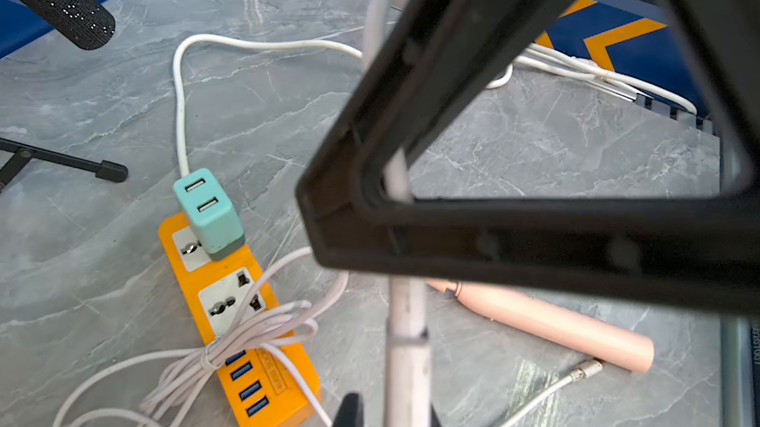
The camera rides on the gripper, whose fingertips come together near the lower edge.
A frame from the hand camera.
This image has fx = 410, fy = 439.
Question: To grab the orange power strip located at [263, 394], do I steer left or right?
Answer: Confirmed: left.

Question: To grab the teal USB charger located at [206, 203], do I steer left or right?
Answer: Confirmed: left.

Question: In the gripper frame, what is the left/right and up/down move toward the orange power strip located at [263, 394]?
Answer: It's 73 millimetres left and 126 millimetres down in the gripper's frame.

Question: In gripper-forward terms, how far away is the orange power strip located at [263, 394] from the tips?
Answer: 99 millimetres or so.

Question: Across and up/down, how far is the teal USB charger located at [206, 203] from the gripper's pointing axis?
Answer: The in-plane displacement from the gripper axis to the teal USB charger located at [206, 203] amounts to 114 millimetres left and 42 millimetres down.

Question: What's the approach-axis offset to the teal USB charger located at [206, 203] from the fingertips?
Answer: Approximately 163 millimetres.

